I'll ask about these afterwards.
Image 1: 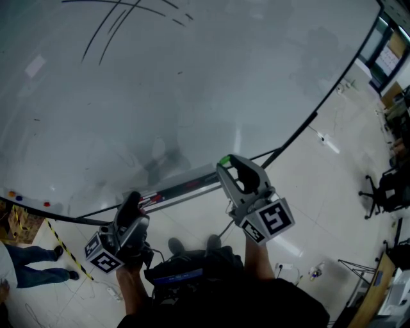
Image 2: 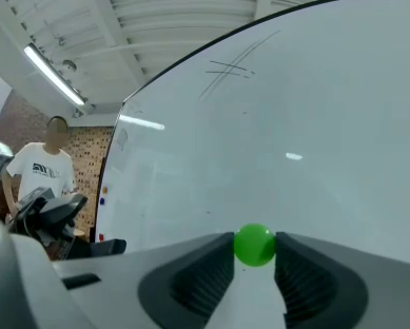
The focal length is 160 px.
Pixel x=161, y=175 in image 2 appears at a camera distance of 13.6 inches.
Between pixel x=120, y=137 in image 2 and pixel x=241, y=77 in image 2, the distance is 20.5 inches.
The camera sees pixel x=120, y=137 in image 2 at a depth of 24.1 inches.
